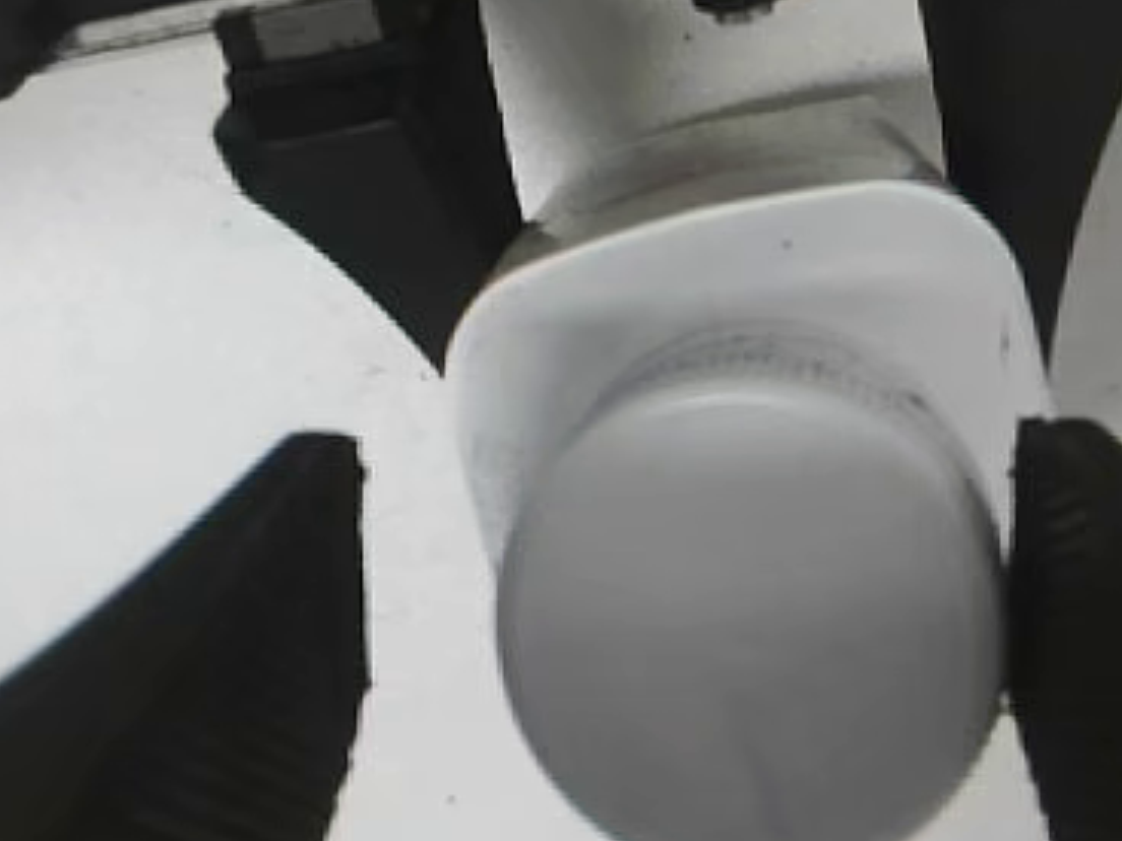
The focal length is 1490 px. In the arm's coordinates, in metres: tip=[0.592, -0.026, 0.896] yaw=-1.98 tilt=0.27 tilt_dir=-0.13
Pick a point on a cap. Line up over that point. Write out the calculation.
Cap: pixel (739, 668)
Where the gripper would land: (688, 542)
Gap right in the image ≈ 0.005 m
Gap up in the image ≈ -0.007 m
Image right, in the arm's axes = (cos(yaw), sin(yaw)) = (cos(-1.98), sin(-1.98)) = (-0.398, -0.917)
Image up, in the arm's axes = (-sin(yaw), cos(yaw)) = (0.917, -0.398)
Move = gap right * image right + gap up * image up = 0.005 * (-0.398, -0.917) + (-0.007) * (0.917, -0.398) = (-0.008, -0.002) m
New position = tip + move = (0.592, -0.026) + (-0.008, -0.002) = (0.584, -0.028) m
Length of the move = sqrt((-0.008)^2 + (-0.002)^2) = 0.008 m
Lined up to begin with (within 0.02 m)? 0.008 < 0.02, so yes
